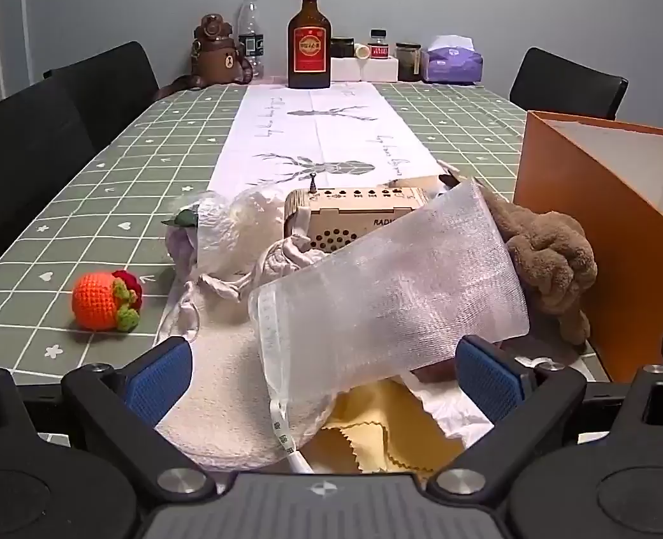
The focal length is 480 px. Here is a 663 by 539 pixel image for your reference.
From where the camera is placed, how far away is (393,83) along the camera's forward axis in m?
1.091

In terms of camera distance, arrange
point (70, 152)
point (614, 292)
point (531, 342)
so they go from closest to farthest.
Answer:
point (614, 292) < point (531, 342) < point (70, 152)

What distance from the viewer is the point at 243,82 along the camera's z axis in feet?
3.446

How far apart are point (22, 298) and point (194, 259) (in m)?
0.160

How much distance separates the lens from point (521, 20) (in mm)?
1103

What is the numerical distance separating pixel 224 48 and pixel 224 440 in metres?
1.000

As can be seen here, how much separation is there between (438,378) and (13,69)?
137.9 cm

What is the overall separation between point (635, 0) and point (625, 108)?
35.8cm

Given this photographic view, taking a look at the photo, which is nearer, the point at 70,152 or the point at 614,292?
the point at 614,292

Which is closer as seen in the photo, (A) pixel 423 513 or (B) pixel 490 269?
(A) pixel 423 513

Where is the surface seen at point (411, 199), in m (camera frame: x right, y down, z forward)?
(0.058, -0.050, 0.340)

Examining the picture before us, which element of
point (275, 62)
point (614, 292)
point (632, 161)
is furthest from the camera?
point (275, 62)

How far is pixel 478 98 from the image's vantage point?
982 millimetres

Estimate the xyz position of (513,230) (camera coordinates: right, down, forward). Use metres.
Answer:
(0.115, -0.023, 0.287)

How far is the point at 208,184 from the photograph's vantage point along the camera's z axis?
54.0cm

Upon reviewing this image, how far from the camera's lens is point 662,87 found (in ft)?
4.013

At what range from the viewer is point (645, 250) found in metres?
0.246

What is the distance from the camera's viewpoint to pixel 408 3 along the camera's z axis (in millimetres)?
1066

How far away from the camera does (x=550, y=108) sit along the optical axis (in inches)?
34.79

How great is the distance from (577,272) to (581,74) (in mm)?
755

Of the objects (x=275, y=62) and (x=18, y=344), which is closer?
(x=18, y=344)

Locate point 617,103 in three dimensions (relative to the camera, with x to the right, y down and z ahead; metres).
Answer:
(0.505, -0.280, 0.690)

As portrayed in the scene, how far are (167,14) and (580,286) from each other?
3.748ft
